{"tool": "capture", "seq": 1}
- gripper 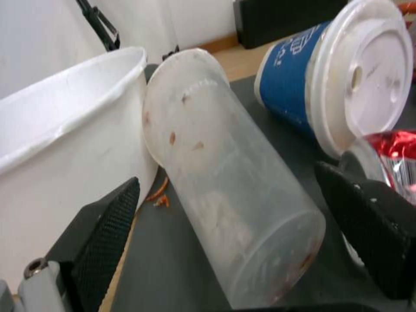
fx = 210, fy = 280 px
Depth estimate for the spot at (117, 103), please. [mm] ~156 millimetres
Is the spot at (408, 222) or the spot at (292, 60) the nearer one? The spot at (408, 222)
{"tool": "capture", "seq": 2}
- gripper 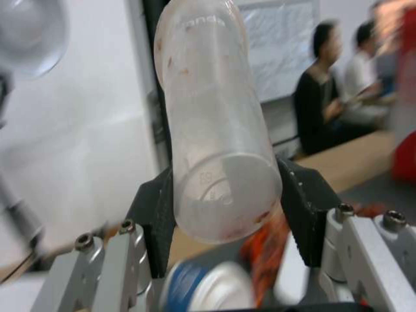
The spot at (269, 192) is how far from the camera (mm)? ~100 millimetres
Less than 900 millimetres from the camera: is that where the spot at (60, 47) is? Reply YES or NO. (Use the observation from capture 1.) YES
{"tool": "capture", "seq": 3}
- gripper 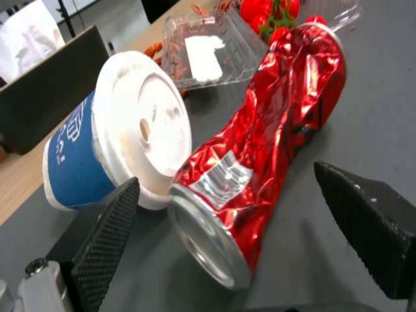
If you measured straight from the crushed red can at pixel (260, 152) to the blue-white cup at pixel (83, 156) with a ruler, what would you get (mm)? ~114 millimetres
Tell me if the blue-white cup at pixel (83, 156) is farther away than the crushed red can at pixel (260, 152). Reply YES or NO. YES
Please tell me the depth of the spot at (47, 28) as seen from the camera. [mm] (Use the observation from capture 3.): ~410 millimetres
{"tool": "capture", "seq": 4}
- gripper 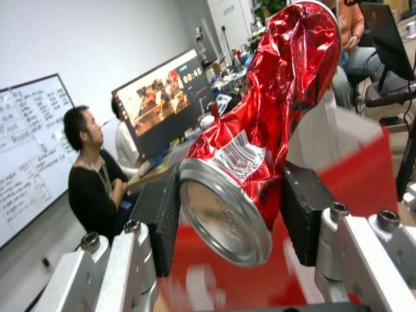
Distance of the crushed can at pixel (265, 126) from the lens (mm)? ~103 millimetres
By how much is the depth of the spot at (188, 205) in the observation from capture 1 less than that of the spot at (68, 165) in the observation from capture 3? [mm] 24 millimetres
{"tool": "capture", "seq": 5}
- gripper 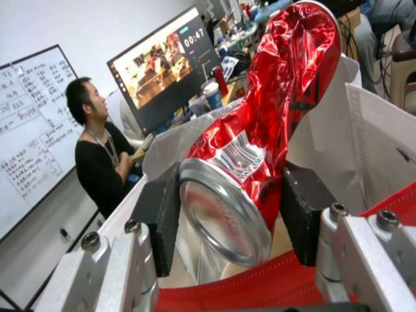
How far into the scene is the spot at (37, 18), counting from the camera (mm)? ~2264 millimetres
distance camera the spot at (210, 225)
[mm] ~122 millimetres
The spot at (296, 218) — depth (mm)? ~100 millimetres
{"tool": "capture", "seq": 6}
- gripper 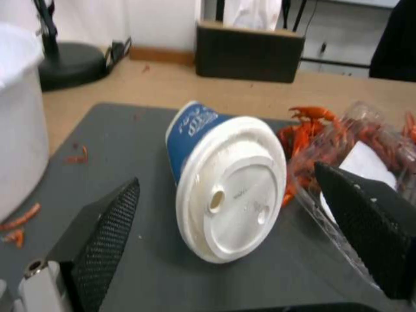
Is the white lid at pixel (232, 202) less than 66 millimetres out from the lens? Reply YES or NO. NO
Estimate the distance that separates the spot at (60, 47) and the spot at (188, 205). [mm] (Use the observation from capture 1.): ~651 millimetres
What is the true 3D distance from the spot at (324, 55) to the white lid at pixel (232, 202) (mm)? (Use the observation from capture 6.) ~2916 millimetres
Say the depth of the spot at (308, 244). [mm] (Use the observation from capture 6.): ~194 millimetres
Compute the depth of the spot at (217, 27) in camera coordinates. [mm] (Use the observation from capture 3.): ~323 millimetres
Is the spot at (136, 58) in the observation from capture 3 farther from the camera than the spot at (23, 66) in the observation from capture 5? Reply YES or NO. NO
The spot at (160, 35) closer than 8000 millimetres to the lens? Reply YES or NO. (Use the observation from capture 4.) YES
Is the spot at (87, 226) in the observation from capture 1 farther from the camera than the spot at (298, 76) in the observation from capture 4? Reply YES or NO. NO
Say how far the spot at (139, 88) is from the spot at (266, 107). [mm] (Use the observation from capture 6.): ~240 millimetres
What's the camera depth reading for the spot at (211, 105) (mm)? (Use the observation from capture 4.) ~1460 millimetres
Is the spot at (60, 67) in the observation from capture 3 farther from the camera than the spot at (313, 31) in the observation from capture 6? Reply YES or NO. NO
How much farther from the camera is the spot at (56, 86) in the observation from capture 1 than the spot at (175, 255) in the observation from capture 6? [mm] 114 millimetres
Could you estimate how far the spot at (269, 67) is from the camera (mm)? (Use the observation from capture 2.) ~2471 millimetres
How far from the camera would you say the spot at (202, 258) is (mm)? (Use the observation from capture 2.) ~380 millimetres
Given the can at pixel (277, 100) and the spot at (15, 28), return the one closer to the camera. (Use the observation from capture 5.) The can at pixel (277, 100)
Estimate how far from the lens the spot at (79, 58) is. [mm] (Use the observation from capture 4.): ~2778 millimetres
